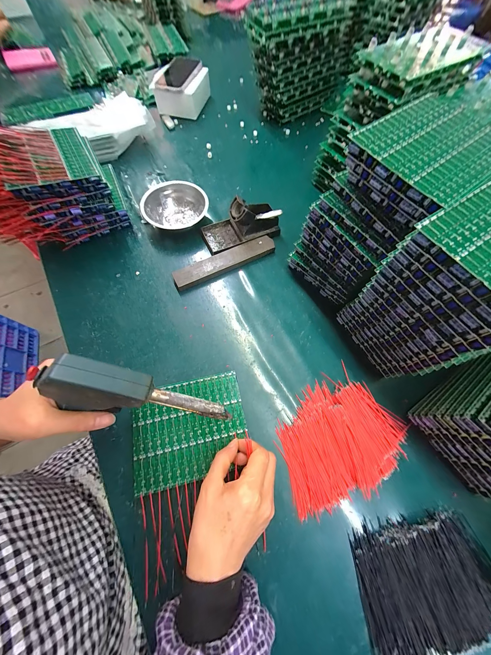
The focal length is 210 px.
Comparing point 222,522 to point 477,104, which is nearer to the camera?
point 222,522

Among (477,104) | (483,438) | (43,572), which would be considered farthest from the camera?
(477,104)

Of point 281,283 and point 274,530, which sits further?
point 281,283

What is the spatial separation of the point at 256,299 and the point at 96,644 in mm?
405

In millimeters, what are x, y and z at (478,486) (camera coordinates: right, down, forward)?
(299, 204, 273)

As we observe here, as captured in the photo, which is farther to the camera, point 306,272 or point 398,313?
point 306,272

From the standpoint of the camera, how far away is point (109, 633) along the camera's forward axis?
227 millimetres

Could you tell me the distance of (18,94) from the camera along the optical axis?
2.219ft

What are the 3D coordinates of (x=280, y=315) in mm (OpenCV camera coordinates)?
(62, -21, 378)

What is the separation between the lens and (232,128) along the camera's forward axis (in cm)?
57.8

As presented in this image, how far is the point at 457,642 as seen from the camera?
220 millimetres

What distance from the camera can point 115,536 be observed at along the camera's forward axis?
0.271 metres

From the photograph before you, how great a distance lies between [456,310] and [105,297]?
47.7cm

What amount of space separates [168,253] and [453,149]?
42.0cm

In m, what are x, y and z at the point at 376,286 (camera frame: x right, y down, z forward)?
(0.161, -0.050, 0.262)

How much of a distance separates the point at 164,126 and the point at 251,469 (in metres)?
0.798

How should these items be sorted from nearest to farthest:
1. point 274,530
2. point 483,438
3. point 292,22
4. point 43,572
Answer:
1. point 43,572
2. point 483,438
3. point 274,530
4. point 292,22

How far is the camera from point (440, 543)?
0.804 ft

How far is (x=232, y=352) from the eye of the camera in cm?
34.9

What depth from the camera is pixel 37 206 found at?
330 mm

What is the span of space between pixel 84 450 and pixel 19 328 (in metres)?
0.923

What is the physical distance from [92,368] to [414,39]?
0.701 meters

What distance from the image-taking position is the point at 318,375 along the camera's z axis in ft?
1.118
